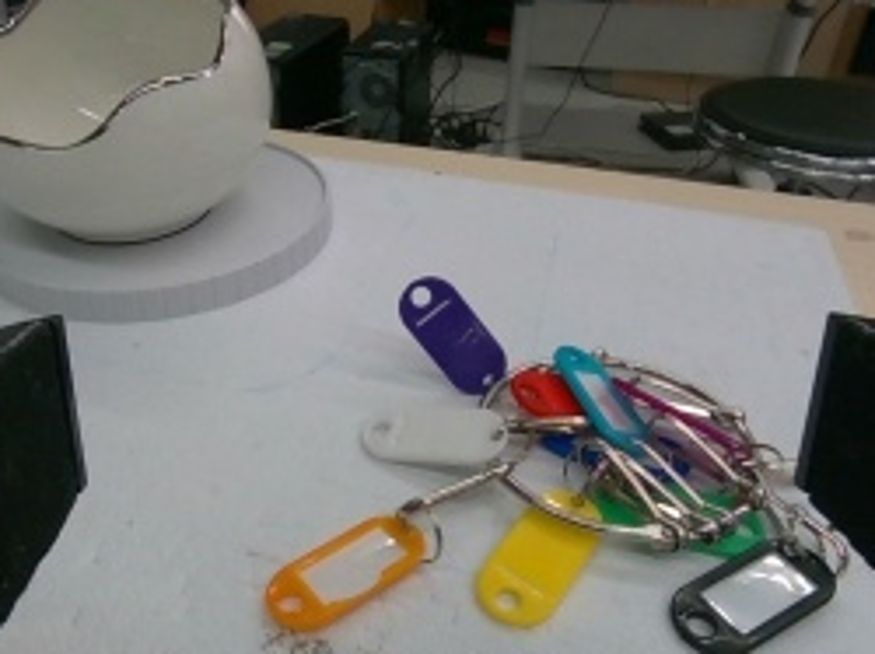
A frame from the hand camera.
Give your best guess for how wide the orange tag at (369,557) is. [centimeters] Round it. 2cm, roughly.
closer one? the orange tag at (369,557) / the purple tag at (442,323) The orange tag.
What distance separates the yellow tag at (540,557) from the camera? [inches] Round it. Somewhere near 8in.
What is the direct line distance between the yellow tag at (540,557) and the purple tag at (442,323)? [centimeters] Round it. Just about 9cm.
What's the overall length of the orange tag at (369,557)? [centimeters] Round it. I'd put the orange tag at (369,557) at 5cm.
